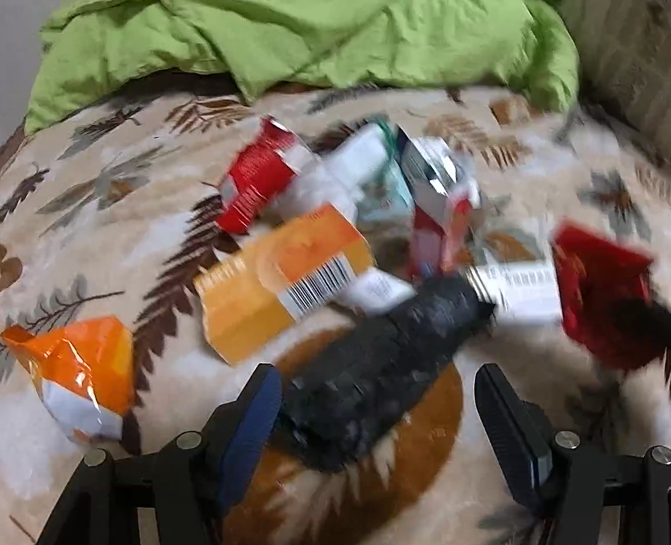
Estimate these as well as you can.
Which one is closer up, pixel 339,96 or pixel 261,43?
Answer: Pixel 261,43.
Depth estimate for pixel 132,305, please. In inches, please.
Answer: 8.5 inches.
Which sits further from the lens, pixel 560,439 or pixel 225,100?
Answer: Pixel 225,100.
Can you tell how far pixel 368,530 is from the camera? In inches, please.
Answer: 5.1 inches.
Has pixel 631,152 got more than 11 inches of space between it and the camera?
Answer: Yes.
how far is it pixel 368,530 to pixel 225,100
In inches, please.
Answer: 19.7 inches.
